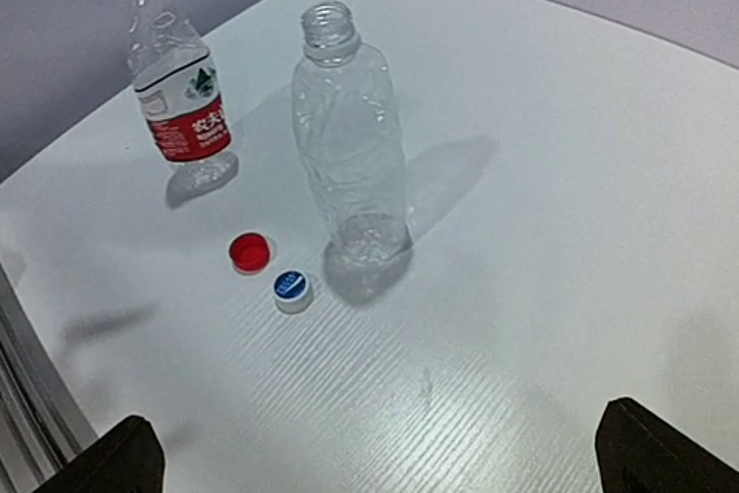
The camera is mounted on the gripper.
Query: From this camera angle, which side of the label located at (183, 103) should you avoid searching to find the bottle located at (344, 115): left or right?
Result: left
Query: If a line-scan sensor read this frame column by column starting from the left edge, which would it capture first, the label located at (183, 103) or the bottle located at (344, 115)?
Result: the label
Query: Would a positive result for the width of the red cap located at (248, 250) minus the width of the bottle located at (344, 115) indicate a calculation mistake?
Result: yes
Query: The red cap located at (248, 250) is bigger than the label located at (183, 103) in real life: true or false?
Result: false
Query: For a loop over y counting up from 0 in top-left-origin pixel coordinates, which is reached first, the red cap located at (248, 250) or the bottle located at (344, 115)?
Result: the bottle
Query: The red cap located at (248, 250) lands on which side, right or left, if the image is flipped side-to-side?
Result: right
